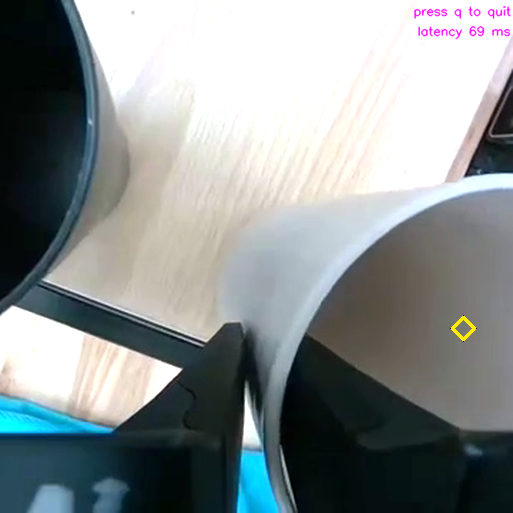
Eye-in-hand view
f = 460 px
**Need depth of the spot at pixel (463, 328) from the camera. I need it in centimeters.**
13.6

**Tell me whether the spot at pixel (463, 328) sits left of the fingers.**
no

